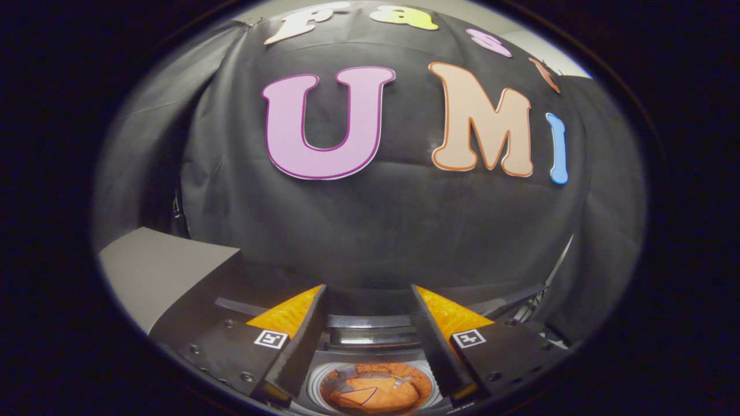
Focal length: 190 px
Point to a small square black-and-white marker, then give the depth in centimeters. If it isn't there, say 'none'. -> x=270, y=339, 5.6 centimeters
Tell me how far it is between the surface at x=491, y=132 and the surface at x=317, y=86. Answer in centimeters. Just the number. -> 39.0
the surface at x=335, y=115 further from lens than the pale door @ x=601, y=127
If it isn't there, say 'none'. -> none
